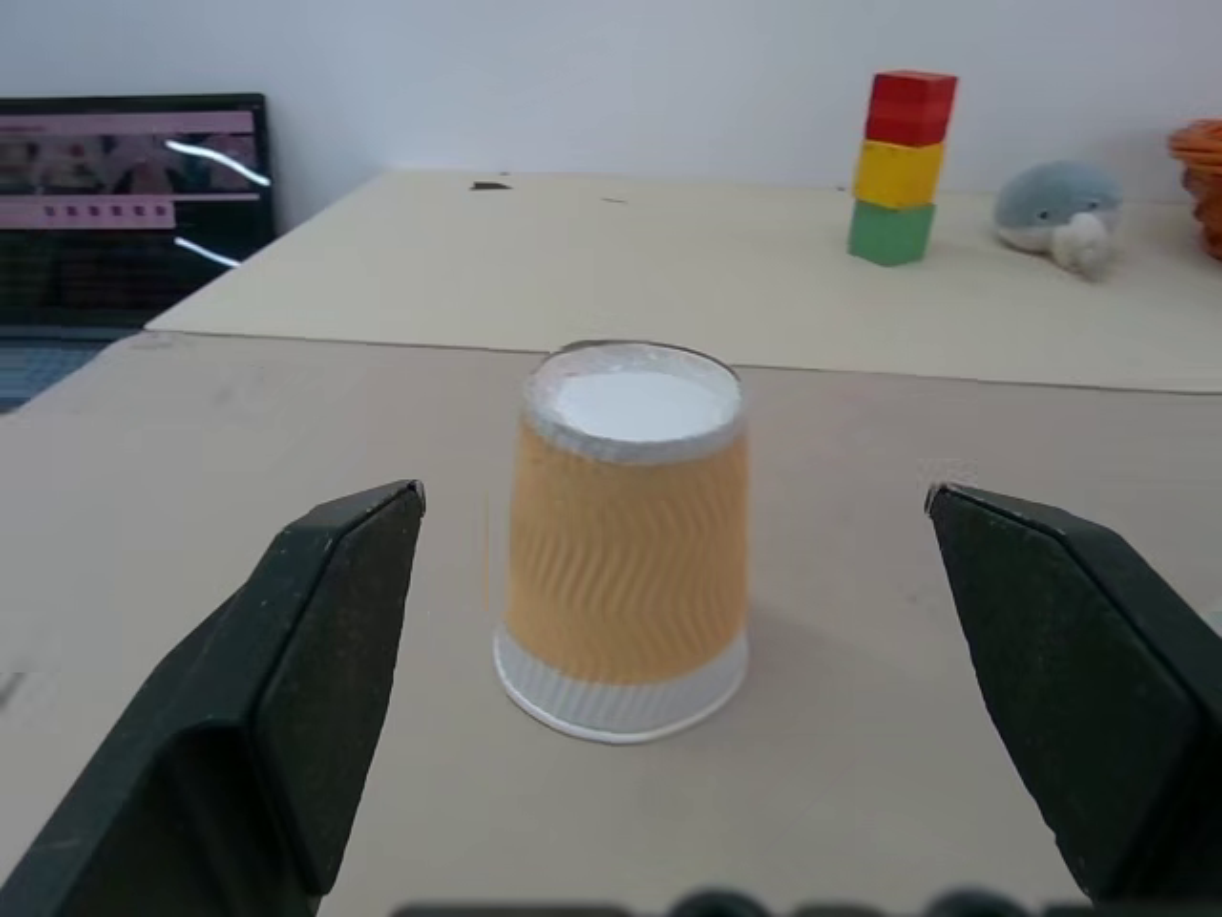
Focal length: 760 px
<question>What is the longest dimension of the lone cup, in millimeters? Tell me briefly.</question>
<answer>About 101 mm, I think.</answer>
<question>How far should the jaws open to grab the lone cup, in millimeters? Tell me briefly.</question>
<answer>Approximately 60 mm.</answer>
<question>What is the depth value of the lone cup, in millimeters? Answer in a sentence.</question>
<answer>I'd say 168 mm.</answer>
